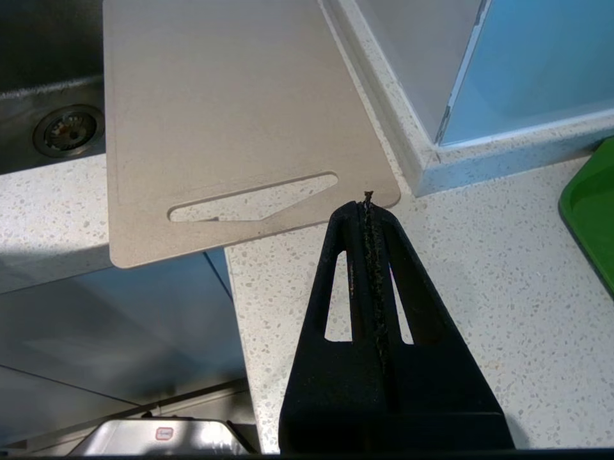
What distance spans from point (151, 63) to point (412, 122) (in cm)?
29.0

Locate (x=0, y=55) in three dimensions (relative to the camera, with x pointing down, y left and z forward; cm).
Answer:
(-28.8, 50.6, 69.8)

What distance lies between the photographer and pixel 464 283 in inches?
12.16

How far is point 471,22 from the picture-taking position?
0.737 ft

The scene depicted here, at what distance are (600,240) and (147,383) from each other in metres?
0.690

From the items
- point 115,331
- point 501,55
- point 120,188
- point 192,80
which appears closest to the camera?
point 501,55

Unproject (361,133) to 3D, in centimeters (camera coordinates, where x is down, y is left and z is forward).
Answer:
(-8.9, -5.1, 37.9)

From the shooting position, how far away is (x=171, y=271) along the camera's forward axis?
1.302 ft

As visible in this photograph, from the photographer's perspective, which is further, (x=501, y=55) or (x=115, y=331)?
(x=115, y=331)

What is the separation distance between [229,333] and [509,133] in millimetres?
433

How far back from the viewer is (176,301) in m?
0.455

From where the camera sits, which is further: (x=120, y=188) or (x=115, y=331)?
(x=115, y=331)

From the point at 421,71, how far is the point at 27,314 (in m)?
0.427

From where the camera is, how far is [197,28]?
461mm

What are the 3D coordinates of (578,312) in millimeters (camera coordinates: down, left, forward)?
(60, -199, 292)

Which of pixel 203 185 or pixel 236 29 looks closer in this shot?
pixel 203 185

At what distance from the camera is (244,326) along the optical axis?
307mm

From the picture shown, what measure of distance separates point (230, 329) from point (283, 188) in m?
0.277

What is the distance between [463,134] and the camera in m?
0.309

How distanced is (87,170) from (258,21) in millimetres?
241

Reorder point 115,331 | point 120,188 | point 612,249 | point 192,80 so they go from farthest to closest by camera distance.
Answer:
point 115,331, point 192,80, point 120,188, point 612,249

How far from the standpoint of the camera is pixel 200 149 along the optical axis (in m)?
0.386

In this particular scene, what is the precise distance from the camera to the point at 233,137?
1.277 ft
